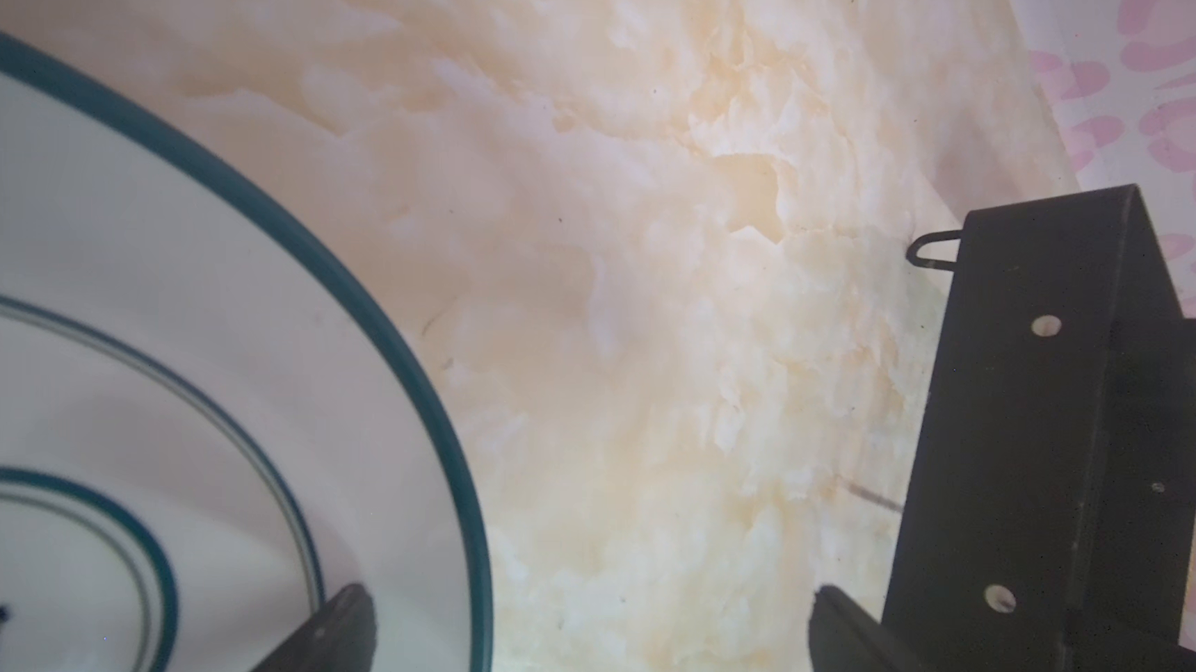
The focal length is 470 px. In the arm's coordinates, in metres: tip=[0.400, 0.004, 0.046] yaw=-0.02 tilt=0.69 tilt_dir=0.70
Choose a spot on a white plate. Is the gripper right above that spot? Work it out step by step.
White plate: at (198, 452)
Going straight down, the gripper lands at: (505, 541)
Offset right in the image ≈ -0.065 m
Offset up in the image ≈ 0.032 m
Image right, in the arm's axes = (cos(yaw), sin(yaw)) = (cos(-0.02), sin(-0.02)) = (1.000, -0.020)
Image up, in the arm's axes = (-sin(yaw), cos(yaw)) = (0.020, 1.000)
Move = offset right × image right + offset up × image up = -0.065 × (1.000, -0.020) + 0.032 × (0.020, 1.000) = (-0.064, 0.033) m
New position = tip + move = (0.400, 0.004) + (-0.064, 0.033) = (0.336, 0.037) m
Length of the move = √((-0.064)² + 0.033²) = 0.072 m
Lined up (within 0.02 m)? 0.072 ≥ 0.02, so no
